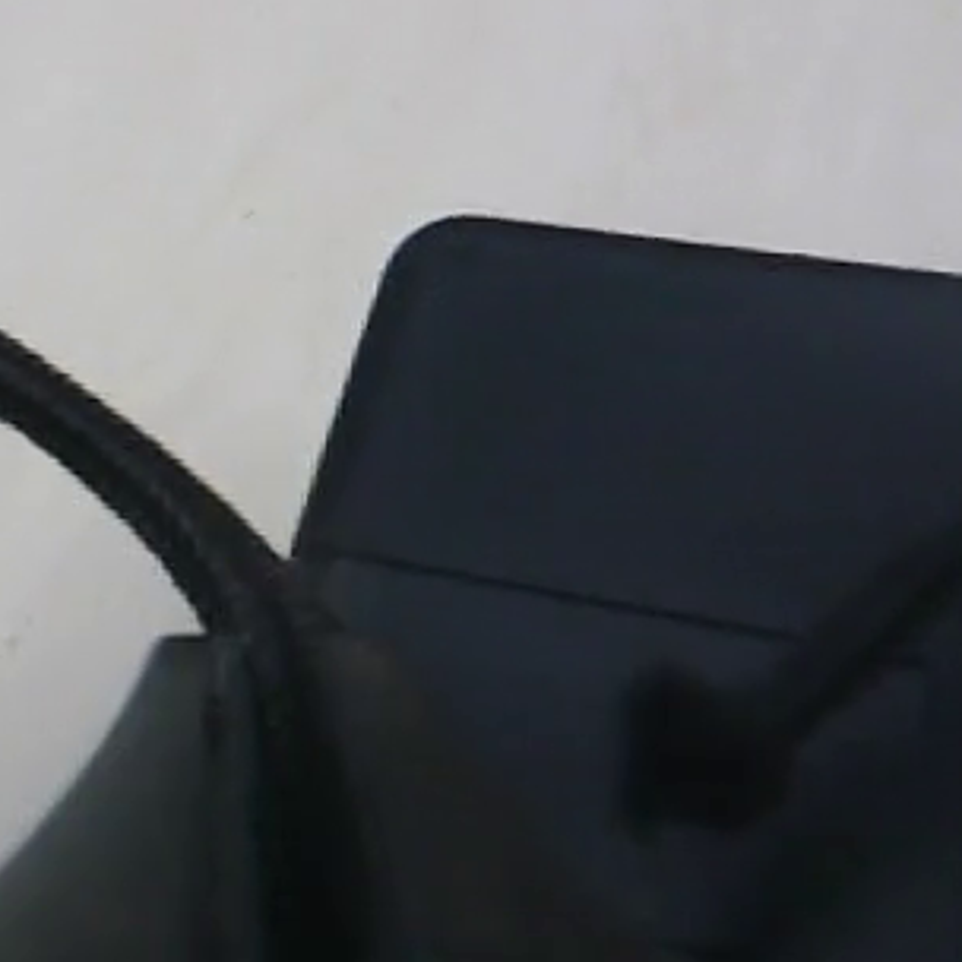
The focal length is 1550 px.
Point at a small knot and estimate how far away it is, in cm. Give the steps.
Position in the image: (713, 767)
Opposite edges: (634, 745), (789, 756)
Size in pixels = √((789 − 634)² + (756 − 745)²) = 155 px
Physical size ≈ 1.7 cm
Distance from the camera = focal length × physical size / size in pixels = 1550 × 1.7 / 155 = 17.0 cm
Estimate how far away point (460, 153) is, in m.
0.330
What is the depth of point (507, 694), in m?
0.187
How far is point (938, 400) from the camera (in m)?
0.199
